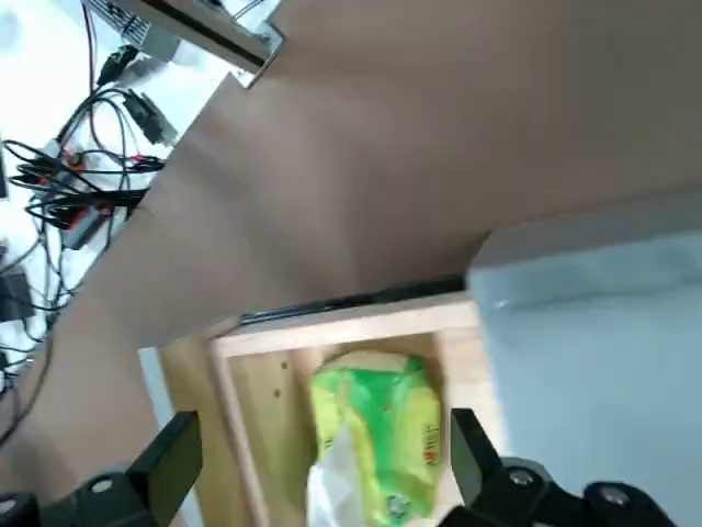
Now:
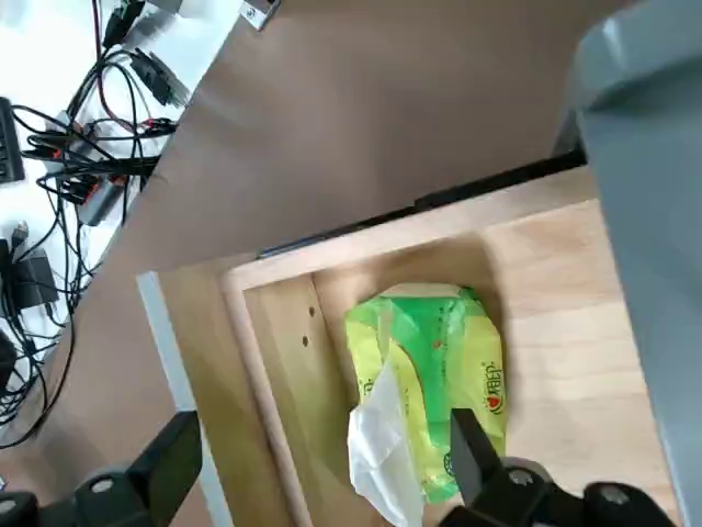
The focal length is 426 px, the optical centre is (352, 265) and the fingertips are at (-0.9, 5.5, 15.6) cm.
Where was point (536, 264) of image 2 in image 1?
[469, 343]
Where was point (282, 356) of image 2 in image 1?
[257, 411]
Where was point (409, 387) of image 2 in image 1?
[362, 443]
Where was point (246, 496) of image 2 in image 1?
[221, 524]
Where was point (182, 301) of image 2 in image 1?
[176, 369]
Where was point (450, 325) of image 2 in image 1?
[397, 394]
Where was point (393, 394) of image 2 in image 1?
[348, 449]
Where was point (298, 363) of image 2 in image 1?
[270, 416]
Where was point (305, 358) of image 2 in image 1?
[276, 409]
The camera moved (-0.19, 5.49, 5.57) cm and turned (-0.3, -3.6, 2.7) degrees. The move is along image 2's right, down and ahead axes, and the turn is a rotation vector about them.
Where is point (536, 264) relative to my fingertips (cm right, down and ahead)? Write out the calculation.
Match in image 1: (469, 343)
Lens distortion: small
With the camera's turn undone = (469, 343) rotated by (0.3, 3.6, -2.7) degrees = (502, 336)
Shift in y = 336 − 264 = 72 px
Pixels from centre = 336 − 265 = 71 px
Depth = (focal length × move down − pixels from centre × move ahead) ÷ shift = (426 × 5.49 − 71 × 5.57) ÷ 72 = (2338.74 − 395.47) ÷ 72 = 1943.27 ÷ 72 = 27.0 cm
Right of the camera = (x − centre x) × depth ÷ focal length = (536 − 352) × 27.0 ÷ 426 = 11.7 cm
Down from the camera = (y − centre y) × depth ÷ focal length = (264 − 265) × 27.0 ÷ 426 = -0.1 cm
Offset = (right, down, depth) − fingertips = (11.7, -0.1, 27.0) − (-0.9, 5.5, 15.6) = (12.6, -5.6, 11.4) cm
Would closing now pinch that exact spot? no
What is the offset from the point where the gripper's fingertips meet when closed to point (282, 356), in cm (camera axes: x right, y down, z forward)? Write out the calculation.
Match in image 1: (257, 411)
Lens distortion: small
With the camera's turn undone = (257, 411) rotated by (0.3, 3.6, -2.7) degrees = (292, 410)
Shift in y = 410 − 356 = 54 px
Pixels from centre = 410 − 265 = 145 px
Depth = (focal length × move down − pixels from centre × move ahead) ÷ shift = (426 × 5.49 − 145 × 5.57) ÷ 54 = (2338.74 − 807.65) ÷ 54 = 1531.09 ÷ 54 = 28.4 cm
Right of the camera = (x − centre x) × depth ÷ focal length = (282 − 352) × 28.4 ÷ 426 = -4.7 cm
Down from the camera = (y − centre y) × depth ÷ focal length = (356 − 265) × 28.4 ÷ 426 = 6.1 cm
Offset = (right, down, depth) − fingertips = (-4.7, 6.1, 28.4) − (-0.9, 5.5, 15.6) = (-3.8, 0.6, 12.8) cm
Would closing now pinch that exact spot? no
